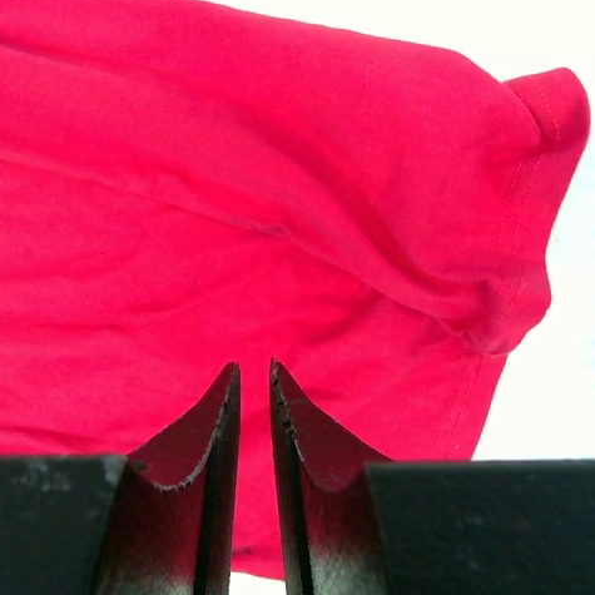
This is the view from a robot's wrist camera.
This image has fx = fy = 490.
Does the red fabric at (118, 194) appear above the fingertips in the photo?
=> Yes.
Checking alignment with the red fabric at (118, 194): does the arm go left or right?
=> Easy: left.
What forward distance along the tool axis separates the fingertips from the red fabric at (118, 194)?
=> 12.3 centimeters more.
